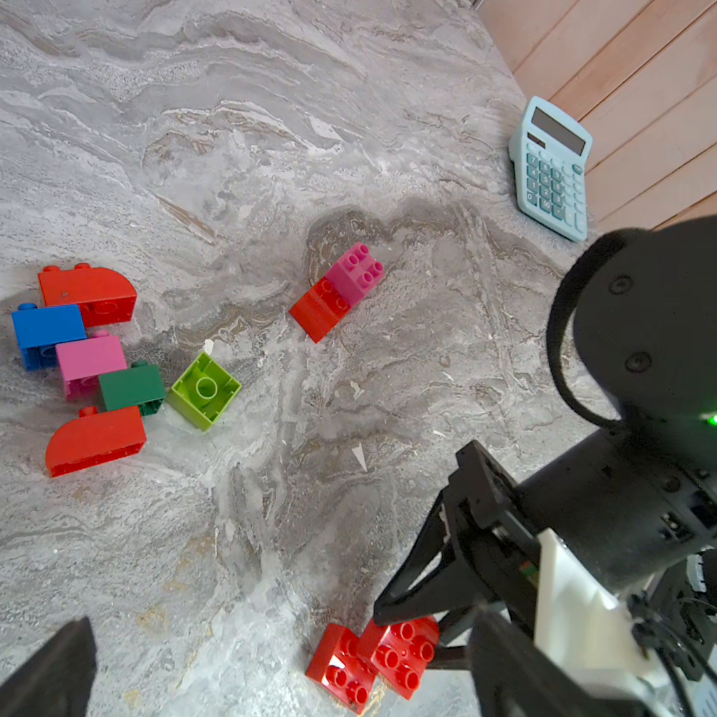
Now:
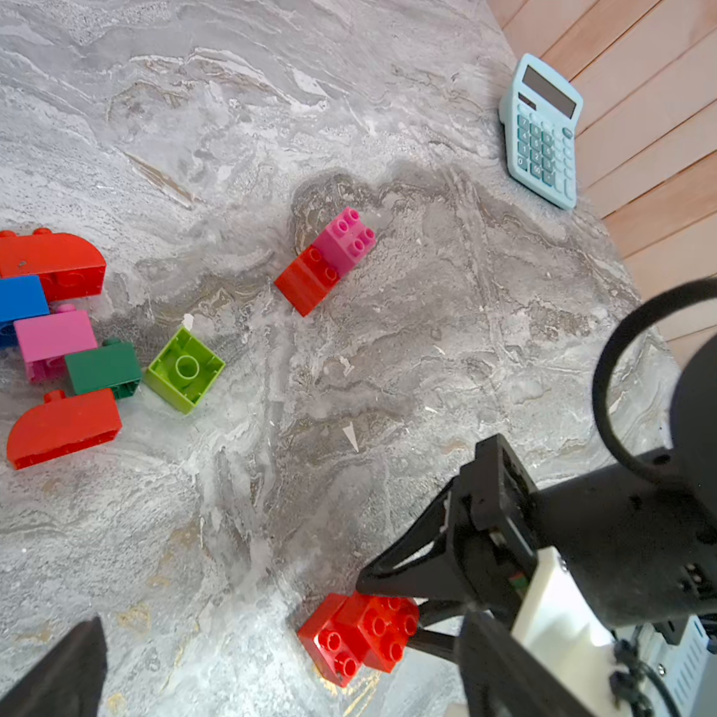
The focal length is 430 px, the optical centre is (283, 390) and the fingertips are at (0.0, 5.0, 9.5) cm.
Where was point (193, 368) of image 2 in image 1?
[212, 389]
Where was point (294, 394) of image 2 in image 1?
[306, 415]
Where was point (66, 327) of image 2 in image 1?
[100, 350]
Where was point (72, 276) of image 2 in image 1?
[107, 305]
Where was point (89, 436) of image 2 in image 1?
[117, 449]
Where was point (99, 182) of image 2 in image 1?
[132, 221]
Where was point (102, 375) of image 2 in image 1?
[131, 393]
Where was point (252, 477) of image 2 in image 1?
[265, 491]
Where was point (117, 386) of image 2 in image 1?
[143, 404]
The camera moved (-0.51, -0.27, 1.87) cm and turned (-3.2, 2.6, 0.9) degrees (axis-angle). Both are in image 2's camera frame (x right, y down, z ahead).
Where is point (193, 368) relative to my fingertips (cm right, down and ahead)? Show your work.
Match in image 1: (212, 389)
Lens distortion: small
Corrected for the turn = (212, 389) rotated by (3.2, -2.6, -0.9) degrees = (191, 366)
Shift in x = 191 − 193 = -2 px, too small to triangulate
Depth ≈ 23.9 cm
Right of the camera = (x − centre x) × depth ÷ focal length = (193 − 283) × 23.9 ÷ 430 = -5.0 cm
Down from the camera = (y − centre y) × depth ÷ focal length = (368 − 390) × 23.9 ÷ 430 = -1.2 cm
From the fingertips = (right, down, depth) − fingertips = (-5.0, -1.2, 23.9) − (0.0, 5.0, 9.5) = (-5.0, -6.2, 14.4) cm
Is that point where the fingertips would close? no
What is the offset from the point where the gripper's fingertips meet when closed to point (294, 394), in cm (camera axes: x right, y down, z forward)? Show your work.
Match in image 1: (306, 415)
Lens distortion: small
Corrected for the turn = (306, 415) rotated by (3.2, -2.6, -0.9) degrees = (287, 391)
Shift in x = 287 − 294 = -7 px, too small to triangulate
Depth ≈ 28.6 cm
Right of the camera = (x − centre x) × depth ÷ focal length = (294 − 283) × 28.6 ÷ 430 = 0.7 cm
Down from the camera = (y − centre y) × depth ÷ focal length = (394 − 390) × 28.6 ÷ 430 = 0.3 cm
From the fingertips = (right, down, depth) − fingertips = (0.7, 0.3, 28.6) − (0.0, 5.0, 9.5) = (0.7, -4.7, 19.1) cm
Is that point where the fingertips would close? no
